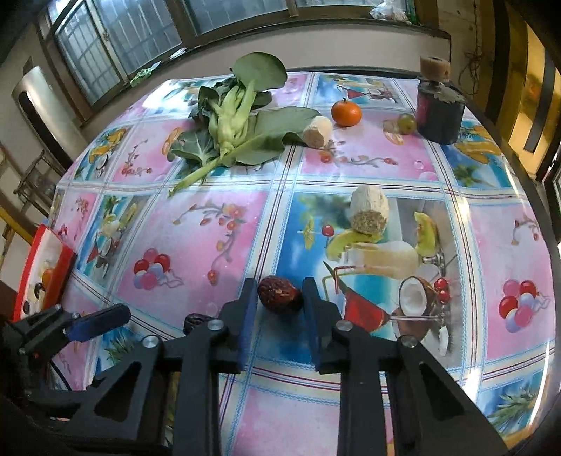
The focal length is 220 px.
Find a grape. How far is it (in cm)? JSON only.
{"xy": [407, 123], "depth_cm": 16.5}
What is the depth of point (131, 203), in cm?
21.3
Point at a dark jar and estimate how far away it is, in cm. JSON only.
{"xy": [440, 112], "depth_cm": 13.4}
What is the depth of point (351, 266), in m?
0.119
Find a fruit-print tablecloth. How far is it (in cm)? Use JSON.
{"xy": [196, 239], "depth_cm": 15.7}
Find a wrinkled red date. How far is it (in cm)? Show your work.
Pixel: (281, 294)
Opposite edges: (279, 276), (279, 314)
Size in the image = 314 − 276 = 38 px
Actual size ≈ 2.0 cm
Depth = focal length × actual size / size in the image = 220 × 2.0 / 38 = 11.6 cm
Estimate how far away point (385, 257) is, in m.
0.116
